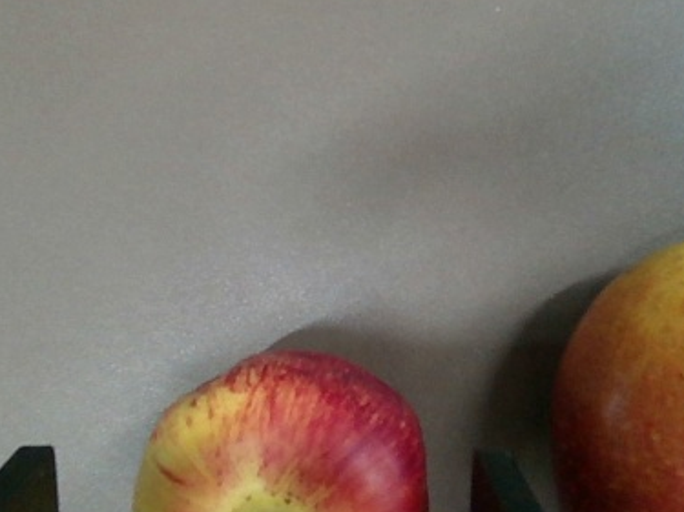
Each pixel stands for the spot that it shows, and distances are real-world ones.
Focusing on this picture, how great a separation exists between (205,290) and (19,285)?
6.1 centimetres

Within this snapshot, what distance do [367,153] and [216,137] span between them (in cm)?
4.6

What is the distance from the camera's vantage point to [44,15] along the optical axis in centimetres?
21.8

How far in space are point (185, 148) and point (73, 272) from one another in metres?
0.052

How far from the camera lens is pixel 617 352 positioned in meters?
0.157

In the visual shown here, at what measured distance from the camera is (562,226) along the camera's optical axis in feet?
0.649

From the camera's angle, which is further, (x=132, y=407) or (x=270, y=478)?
(x=132, y=407)

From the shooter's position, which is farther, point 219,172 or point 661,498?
point 219,172

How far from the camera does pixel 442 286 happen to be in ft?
0.663

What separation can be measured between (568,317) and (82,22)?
6.74 inches

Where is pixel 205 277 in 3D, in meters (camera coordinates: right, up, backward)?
(-0.041, -0.006, -0.211)

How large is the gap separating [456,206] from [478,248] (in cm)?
1.3

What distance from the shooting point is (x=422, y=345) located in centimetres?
20.3

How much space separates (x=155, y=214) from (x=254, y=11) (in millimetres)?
68

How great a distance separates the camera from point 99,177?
0.215 m

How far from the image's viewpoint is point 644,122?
7.71 inches

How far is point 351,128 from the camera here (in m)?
0.206

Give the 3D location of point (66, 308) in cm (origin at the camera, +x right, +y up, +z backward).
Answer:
(-8.6, -1.6, -21.6)

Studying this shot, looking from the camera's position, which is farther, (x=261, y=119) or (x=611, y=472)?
(x=261, y=119)

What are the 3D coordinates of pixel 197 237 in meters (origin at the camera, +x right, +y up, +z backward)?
(-0.044, 0.006, -0.211)

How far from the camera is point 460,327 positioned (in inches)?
7.92
